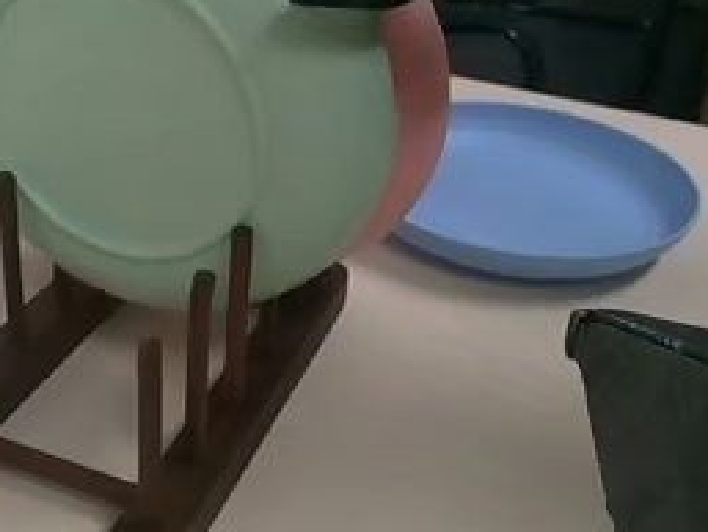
Operator: Compared to the spot at column 703, row 362, how much farther from the lens is the spot at column 596, row 144 (mm)? Roughly is fine. Just the number.
Robot: 579
Operator: Is the gap between the camera and the spot at column 648, row 379 smaller than 180 millimeters? Return a boolean.
Robot: true
Operator: What's the z-distance of the spot at column 243, row 133 from the camera (mm)? Roughly is fine. Just the number.
Robot: 360
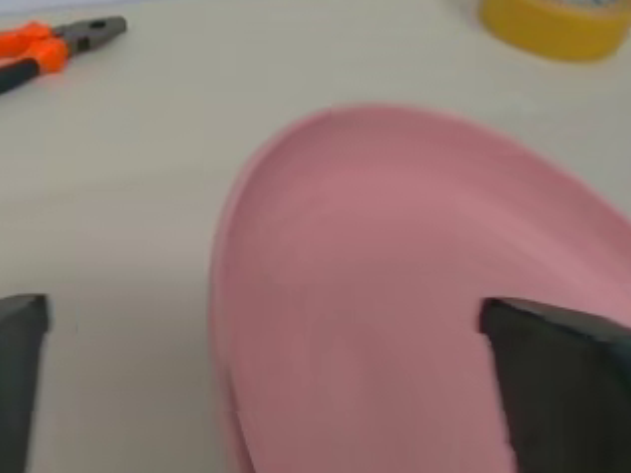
Operator: Compared to the spot at column 364, row 242, how much farther from the lens is the spot at column 80, row 84 (mm)? Roughly is fine. Just the number.
Robot: 236
Operator: Is the gap between the camera and the spot at column 528, row 422 smaller than 200 millimeters? Return a boolean.
Robot: true
Operator: What's the z-distance of the spot at column 120, row 2 from the camera (mm)? Roughly is fine. Just the number.
Robot: 556
